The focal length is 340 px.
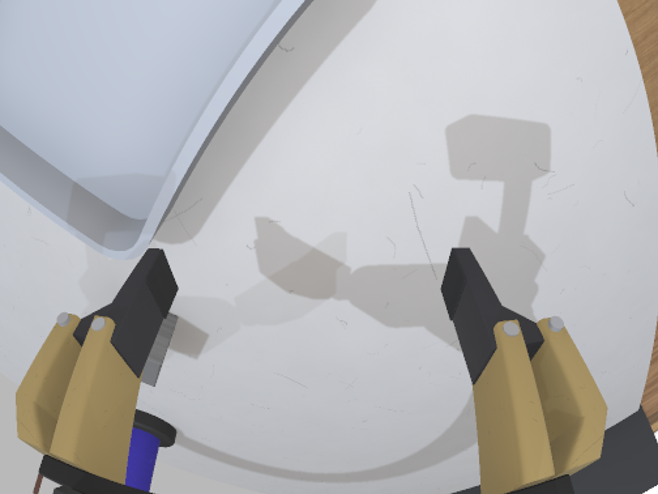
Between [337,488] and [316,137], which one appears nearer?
[316,137]

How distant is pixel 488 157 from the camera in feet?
0.473

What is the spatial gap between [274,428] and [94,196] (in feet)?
0.990

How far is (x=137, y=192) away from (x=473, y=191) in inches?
6.67

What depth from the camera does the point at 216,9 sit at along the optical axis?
10.2 cm

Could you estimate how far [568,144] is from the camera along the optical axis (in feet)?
0.450

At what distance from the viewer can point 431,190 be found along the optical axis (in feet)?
0.512

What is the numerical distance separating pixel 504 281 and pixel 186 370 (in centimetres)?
25.9

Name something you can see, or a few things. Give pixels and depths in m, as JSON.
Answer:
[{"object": "tray", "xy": [115, 51], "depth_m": 0.108}]

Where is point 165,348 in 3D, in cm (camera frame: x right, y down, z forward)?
(-10.5, 6.5, 19.3)

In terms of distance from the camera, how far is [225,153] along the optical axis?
0.144 metres

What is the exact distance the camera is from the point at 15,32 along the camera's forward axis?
0.091 metres

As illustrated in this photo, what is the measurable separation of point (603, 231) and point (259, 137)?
8.58 inches

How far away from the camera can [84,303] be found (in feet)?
0.703

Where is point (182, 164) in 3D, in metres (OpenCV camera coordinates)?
(-0.055, -0.030, 0.115)

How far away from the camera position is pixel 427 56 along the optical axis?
0.384 ft
